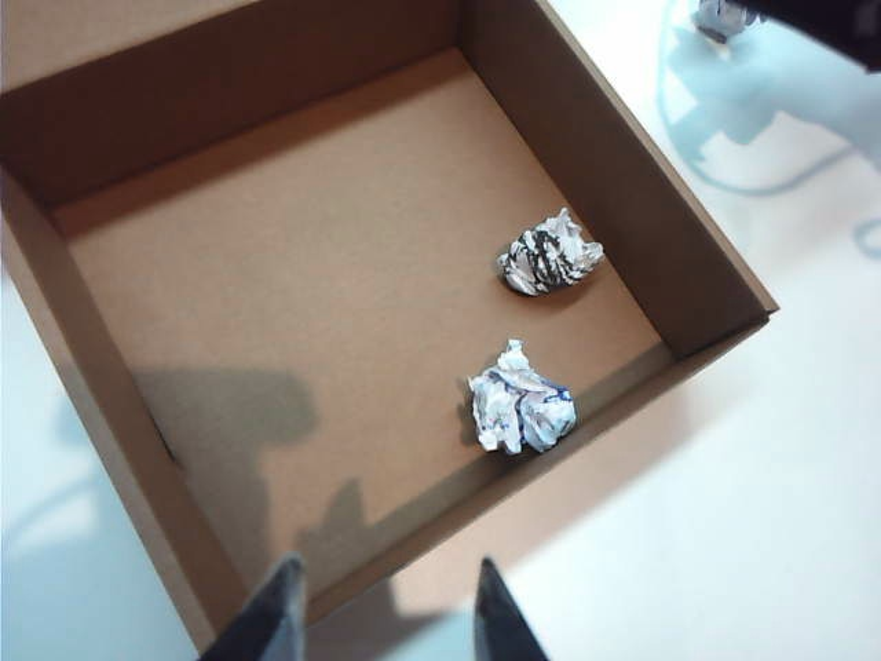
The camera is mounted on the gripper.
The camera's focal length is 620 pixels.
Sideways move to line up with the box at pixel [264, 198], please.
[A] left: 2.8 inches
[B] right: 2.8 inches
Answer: A
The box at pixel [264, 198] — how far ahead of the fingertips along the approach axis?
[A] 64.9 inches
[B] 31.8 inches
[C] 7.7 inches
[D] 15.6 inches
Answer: C
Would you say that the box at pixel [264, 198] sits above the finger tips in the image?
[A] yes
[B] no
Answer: A
